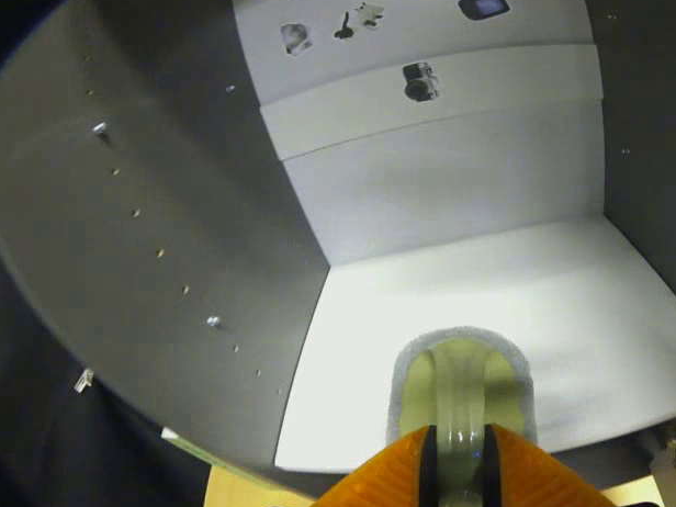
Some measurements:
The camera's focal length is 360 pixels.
How far off is pixel column 293, row 379 from whoever took this picture? Tell me briefly.
0.315 metres, roughly.

From the camera, how far is pixel column 221, row 232? Tell me briefly.
Close to 0.283 metres.

Need the closer of pixel column 651, row 278 and pixel column 412, row 493 to the camera. Tell me briefly.
Pixel column 412, row 493.

Give me the depth of pixel column 235, row 247. Tell me briefly.
Around 0.296 metres.

Between pixel column 674, row 96 and pixel column 221, row 232, what's the distance? Tell me briefly.
approx 0.361 metres

From the camera, how far is pixel column 281, row 379? Tell me briefly.
Looks like 0.300 metres.

